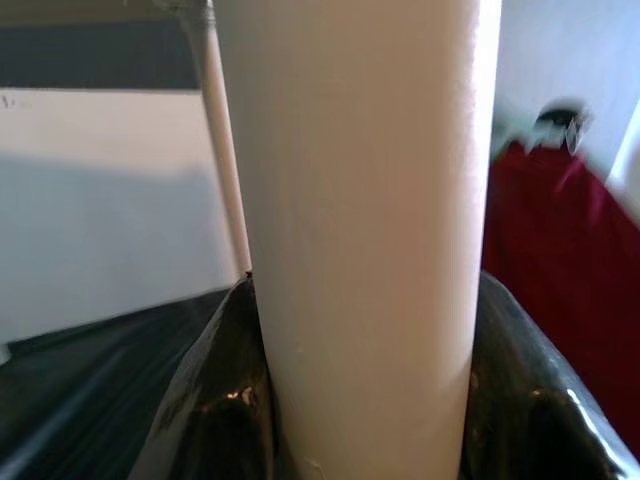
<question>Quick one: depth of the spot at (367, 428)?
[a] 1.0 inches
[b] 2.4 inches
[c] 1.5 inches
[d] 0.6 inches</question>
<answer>b</answer>
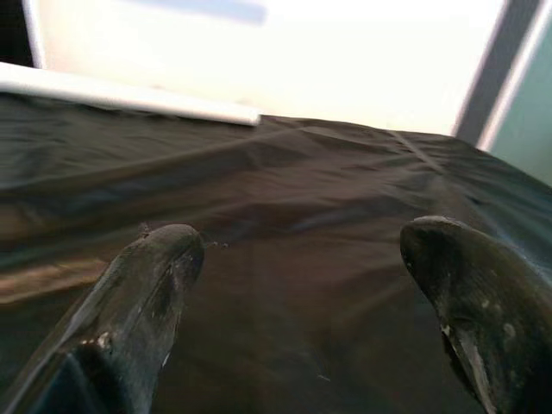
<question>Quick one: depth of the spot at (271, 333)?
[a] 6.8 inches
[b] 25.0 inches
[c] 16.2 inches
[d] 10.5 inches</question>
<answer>a</answer>
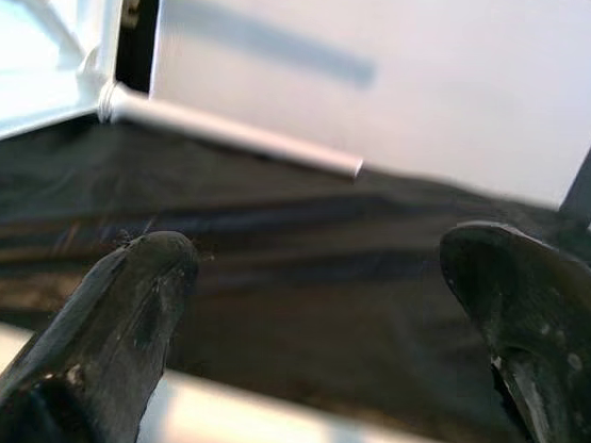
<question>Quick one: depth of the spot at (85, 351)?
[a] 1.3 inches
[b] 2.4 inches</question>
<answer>b</answer>
